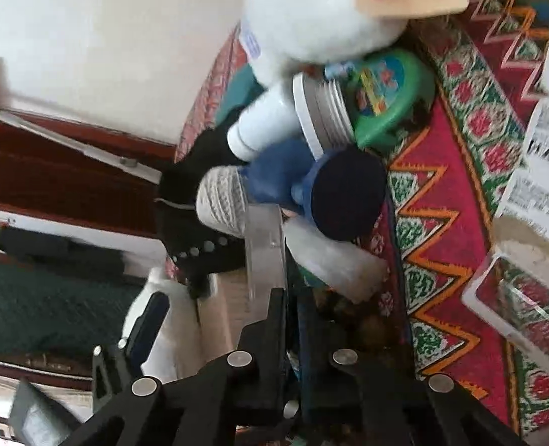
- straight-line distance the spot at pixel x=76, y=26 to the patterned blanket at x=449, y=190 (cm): 78.1
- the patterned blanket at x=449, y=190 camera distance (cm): 14.4
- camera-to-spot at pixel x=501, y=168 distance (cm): 11.8
